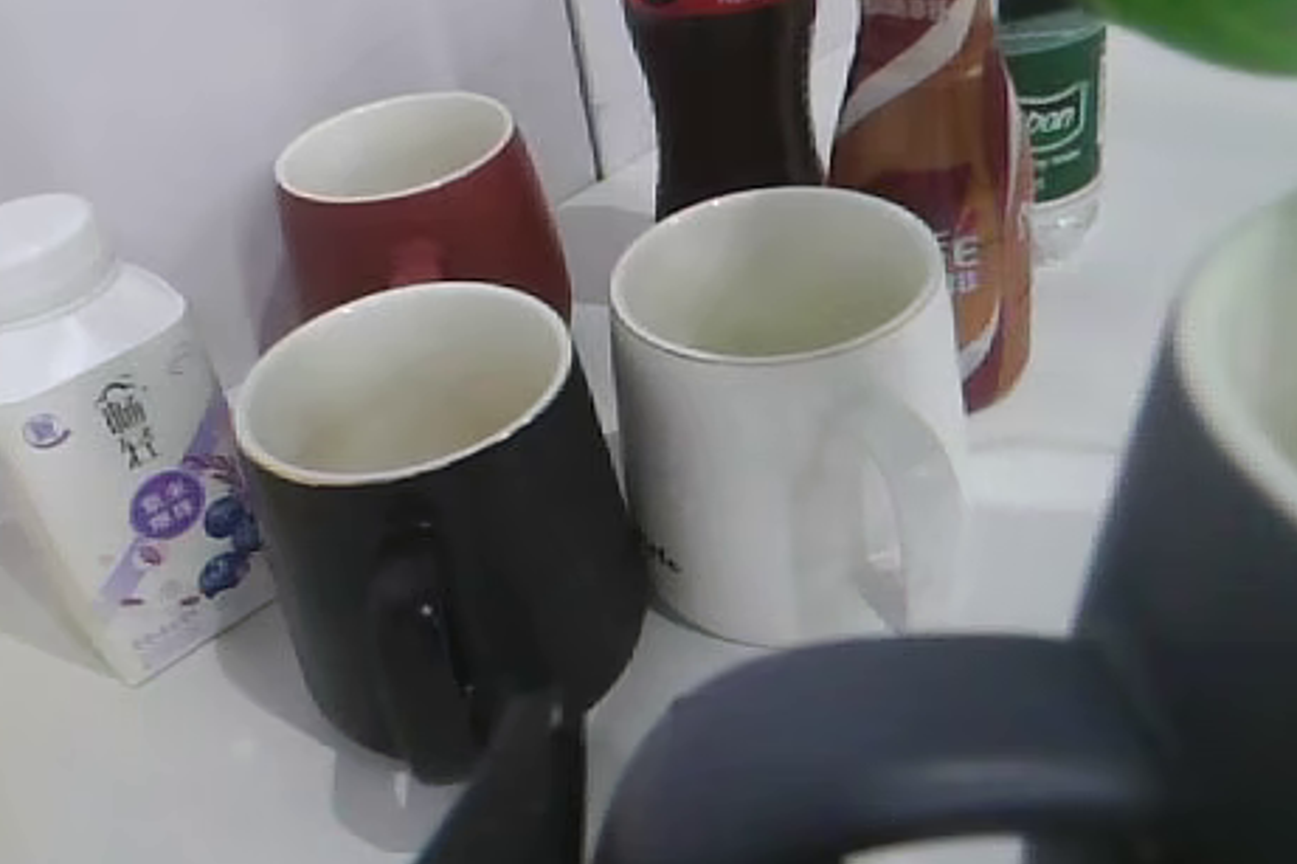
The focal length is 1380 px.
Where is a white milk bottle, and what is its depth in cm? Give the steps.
Position in the image: (94, 434)
Opposite edges: (6, 478), (210, 363)
Size in pixels = √((210 - 6)² + (478 - 363)²) = 234 px
Real size ≈ 5.7 cm
Distance from the camera = focal length × real size / size in pixels = 1380 × 5.7 / 234 = 33.6 cm
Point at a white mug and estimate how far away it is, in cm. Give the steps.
Position in the image: (783, 434)
Opposite edges: (619, 431), (961, 401)
Size in pixels = √((961 - 619)² + (431 - 401)²) = 343 px
Real size ≈ 8.4 cm
Distance from the camera = focal length × real size / size in pixels = 1380 × 8.4 / 343 = 33.8 cm
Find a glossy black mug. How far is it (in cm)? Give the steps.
Position in the image: (437, 522)
Opposite edges: (277, 583), (611, 471)
Size in pixels = √((611 - 277)² + (583 - 471)²) = 352 px
Real size ≈ 8.4 cm
Distance from the camera = focal length × real size / size in pixels = 1380 × 8.4 / 352 = 32.9 cm
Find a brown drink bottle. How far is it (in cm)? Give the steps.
Position in the image: (938, 128)
Opposite edges: (837, 122), (1022, 122)
Size in pixels = 1022 - 837 = 185 px
Real size ≈ 5.2 cm
Distance from the camera = focal length × real size / size in pixels = 1380 × 5.2 / 185 = 38.8 cm
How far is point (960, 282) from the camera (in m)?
0.401
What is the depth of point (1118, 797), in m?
0.087
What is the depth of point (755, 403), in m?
0.315
